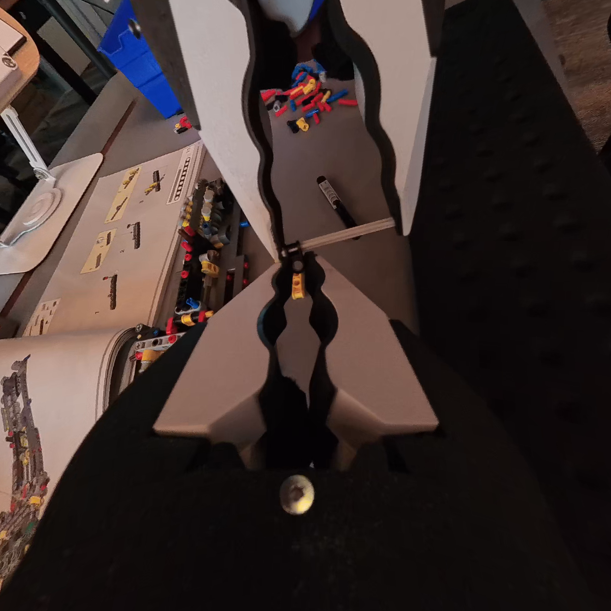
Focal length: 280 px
the point at 442,244 depth estimate:
16.7 centimetres.
the point at 509,115 z-depth:
18.1 centimetres.
closer one (the point at 541,358, the point at 373,107):
The point at 373,107.
the point at 592,270 distance from lens:
13.1 centimetres.
the point at 442,244 / the point at 541,358 distance:
7.5 centimetres.
Euclidean the point at 373,107–the point at 592,270:
12.3 centimetres.
the point at 115,59 to the point at 509,115 straight line:
45.1 centimetres.
